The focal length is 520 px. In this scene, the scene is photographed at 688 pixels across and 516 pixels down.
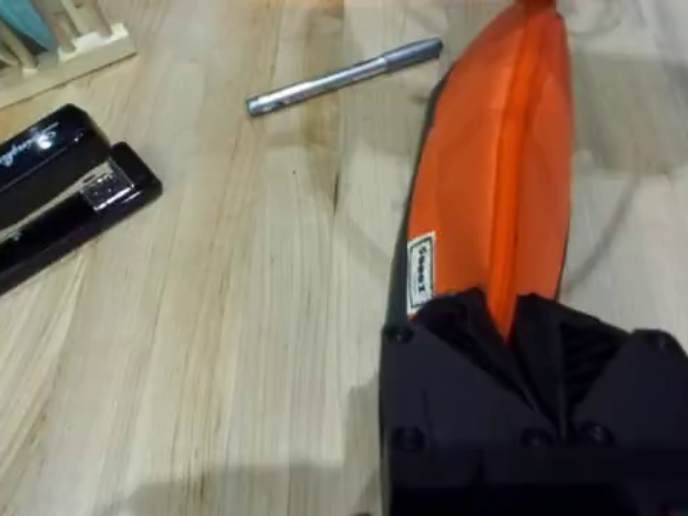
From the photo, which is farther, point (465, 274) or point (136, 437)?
point (136, 437)

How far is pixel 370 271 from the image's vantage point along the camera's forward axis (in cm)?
29.5

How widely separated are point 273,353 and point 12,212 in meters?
0.146

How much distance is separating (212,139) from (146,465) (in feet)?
0.635

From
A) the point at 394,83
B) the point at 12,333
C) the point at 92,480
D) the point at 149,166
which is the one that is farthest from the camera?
the point at 394,83

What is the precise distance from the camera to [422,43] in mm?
358

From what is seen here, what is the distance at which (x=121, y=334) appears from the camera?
281 mm

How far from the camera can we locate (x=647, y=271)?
0.962ft

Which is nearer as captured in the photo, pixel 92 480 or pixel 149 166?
pixel 92 480

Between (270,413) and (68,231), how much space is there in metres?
0.151

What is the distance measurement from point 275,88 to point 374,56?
74 mm

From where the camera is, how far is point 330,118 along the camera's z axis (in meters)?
0.343

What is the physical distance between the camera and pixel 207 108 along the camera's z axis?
348 mm

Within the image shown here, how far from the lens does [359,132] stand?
1.110ft

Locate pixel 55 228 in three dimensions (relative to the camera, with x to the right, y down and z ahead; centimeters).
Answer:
(-15.8, -1.6, 29.5)

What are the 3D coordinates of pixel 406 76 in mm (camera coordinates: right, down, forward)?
(43, -125, 359)

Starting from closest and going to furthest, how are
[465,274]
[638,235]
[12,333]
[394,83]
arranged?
[465,274]
[12,333]
[638,235]
[394,83]

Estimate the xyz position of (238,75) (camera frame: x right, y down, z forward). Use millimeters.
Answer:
(-71, -124, 361)

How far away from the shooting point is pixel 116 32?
1.167 ft

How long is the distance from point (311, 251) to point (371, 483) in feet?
0.418

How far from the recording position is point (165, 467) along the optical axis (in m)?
0.251

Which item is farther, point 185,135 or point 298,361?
point 185,135

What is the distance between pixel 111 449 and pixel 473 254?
195 mm
